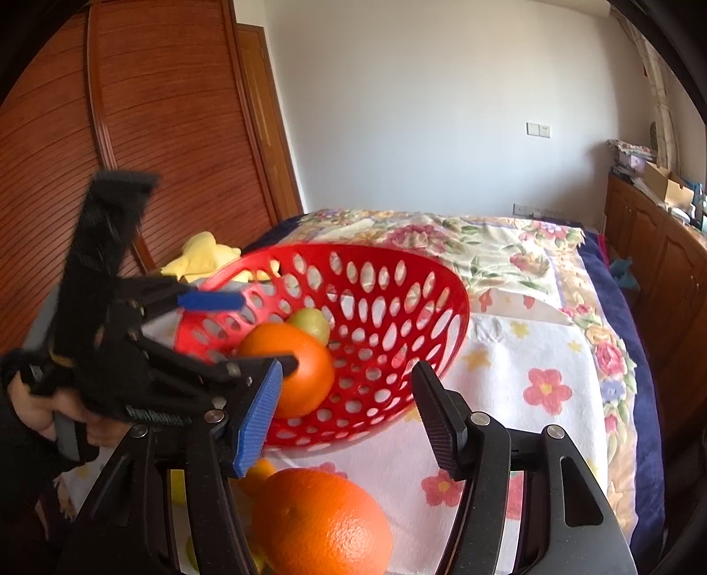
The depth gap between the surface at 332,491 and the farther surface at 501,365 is 0.11 m.
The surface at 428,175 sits 1.78 m from the camera.
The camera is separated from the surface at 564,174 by 1.28 m.
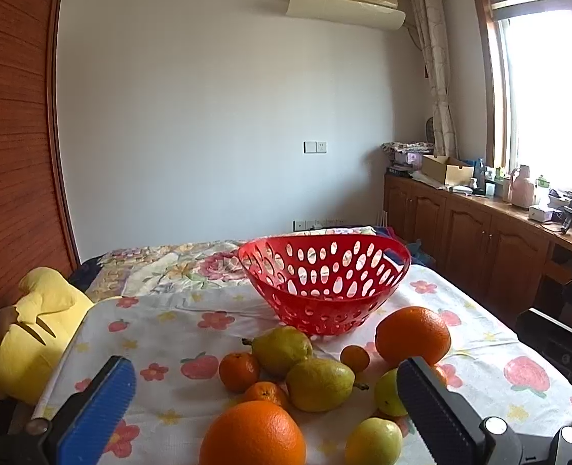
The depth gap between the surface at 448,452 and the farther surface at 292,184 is 2.23 m.
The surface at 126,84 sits 1.80 m from the camera.
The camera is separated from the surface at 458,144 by 1.99 m.
